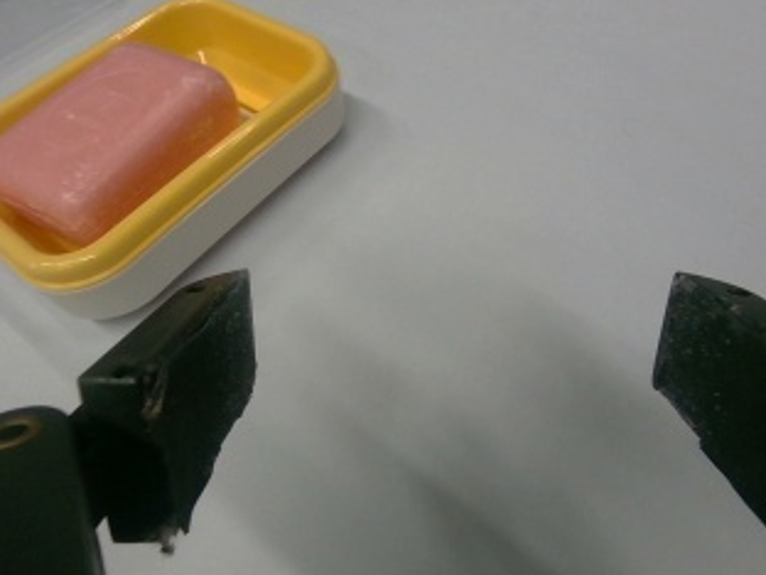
The estimated depth of the dish at pixel [62, 271] from the camera is 151mm.
The physical width of the dish at pixel [62, 271] comes out to 129mm.
